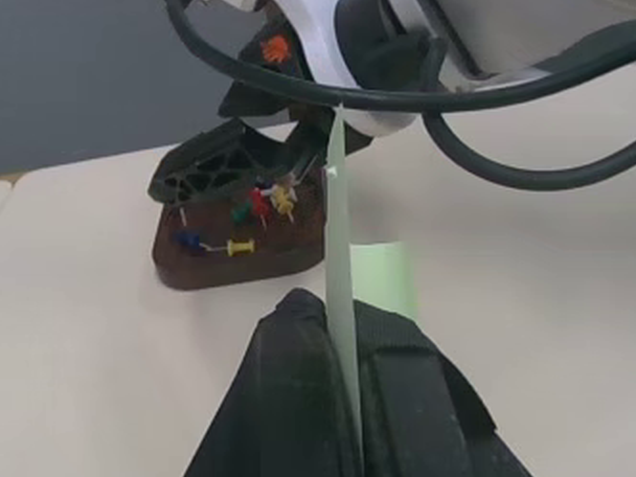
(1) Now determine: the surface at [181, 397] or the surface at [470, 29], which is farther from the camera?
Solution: The surface at [181, 397].
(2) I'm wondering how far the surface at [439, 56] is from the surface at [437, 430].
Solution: 0.207 m.
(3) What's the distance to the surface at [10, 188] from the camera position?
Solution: 0.506 m.
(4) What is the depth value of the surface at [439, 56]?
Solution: 0.257 m.
